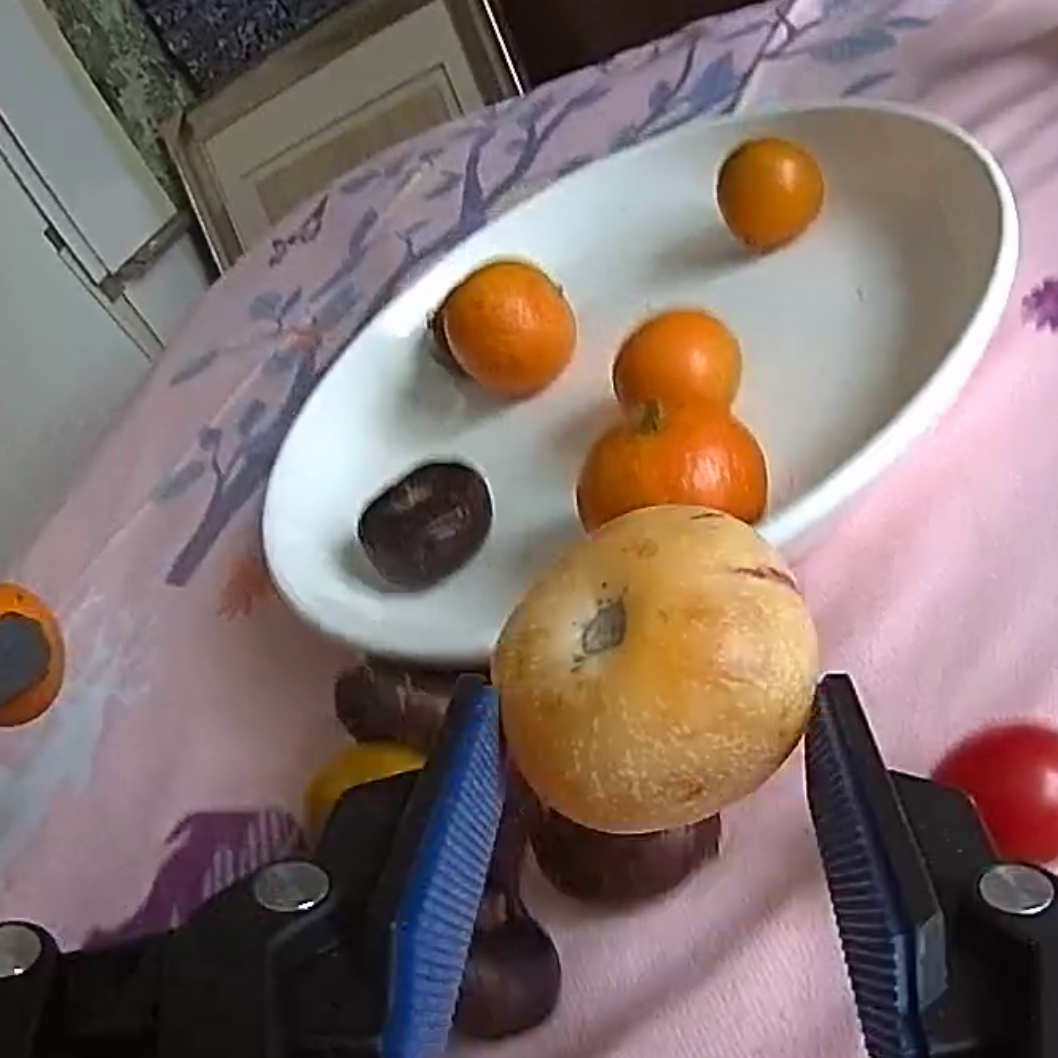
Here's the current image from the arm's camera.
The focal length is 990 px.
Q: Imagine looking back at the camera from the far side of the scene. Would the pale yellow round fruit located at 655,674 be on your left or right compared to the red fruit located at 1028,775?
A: Right.
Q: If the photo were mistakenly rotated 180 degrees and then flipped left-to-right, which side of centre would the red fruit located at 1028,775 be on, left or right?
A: Right.
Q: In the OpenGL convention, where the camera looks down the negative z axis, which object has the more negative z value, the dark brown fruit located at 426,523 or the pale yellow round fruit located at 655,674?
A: The dark brown fruit.
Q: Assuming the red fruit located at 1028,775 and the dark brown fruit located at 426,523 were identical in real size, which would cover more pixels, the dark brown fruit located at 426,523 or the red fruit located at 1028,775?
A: The red fruit.
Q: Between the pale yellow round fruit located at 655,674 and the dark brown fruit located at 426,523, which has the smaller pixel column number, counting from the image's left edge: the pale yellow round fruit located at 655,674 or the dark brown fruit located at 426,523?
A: The dark brown fruit.
